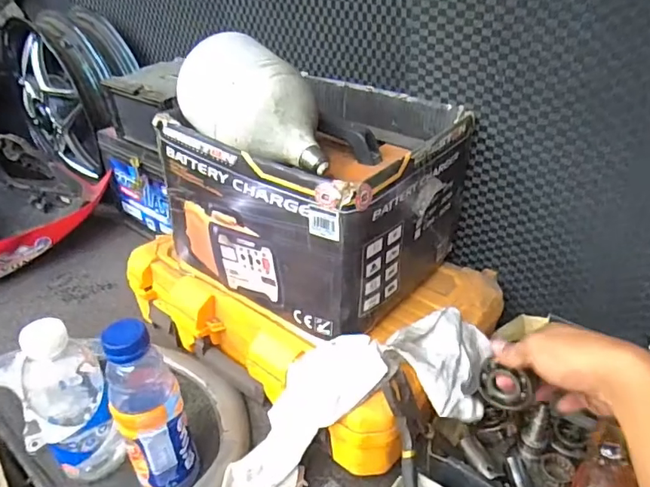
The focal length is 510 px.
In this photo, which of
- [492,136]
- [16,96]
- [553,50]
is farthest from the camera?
[16,96]

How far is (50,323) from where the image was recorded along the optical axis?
498 mm

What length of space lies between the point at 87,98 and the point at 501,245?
0.761m

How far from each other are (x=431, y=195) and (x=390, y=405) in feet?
0.739

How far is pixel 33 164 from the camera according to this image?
0.954 m

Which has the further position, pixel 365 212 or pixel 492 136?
pixel 492 136

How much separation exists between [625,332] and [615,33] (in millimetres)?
348

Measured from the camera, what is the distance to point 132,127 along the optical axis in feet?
2.773

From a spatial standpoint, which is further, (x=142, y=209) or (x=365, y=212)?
(x=142, y=209)

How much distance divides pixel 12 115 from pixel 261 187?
870mm

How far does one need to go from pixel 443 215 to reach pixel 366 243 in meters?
0.169

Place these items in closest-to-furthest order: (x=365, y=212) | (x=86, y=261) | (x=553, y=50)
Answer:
1. (x=365, y=212)
2. (x=553, y=50)
3. (x=86, y=261)

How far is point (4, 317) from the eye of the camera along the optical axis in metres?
0.808

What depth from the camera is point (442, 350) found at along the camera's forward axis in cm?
55.4

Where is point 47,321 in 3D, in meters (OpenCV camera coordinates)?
(-0.270, 0.076, 0.497)

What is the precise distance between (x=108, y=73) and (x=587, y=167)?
0.829 m

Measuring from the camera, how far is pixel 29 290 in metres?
0.861

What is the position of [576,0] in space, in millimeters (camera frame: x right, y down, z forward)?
(246, -238, 501)

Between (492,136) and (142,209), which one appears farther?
(142,209)

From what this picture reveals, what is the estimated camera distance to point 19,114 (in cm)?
110.6

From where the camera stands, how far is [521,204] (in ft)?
2.100

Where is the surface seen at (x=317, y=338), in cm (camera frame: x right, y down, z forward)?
(-0.9, 10.6, 56.7)

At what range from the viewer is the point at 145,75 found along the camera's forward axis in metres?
0.945
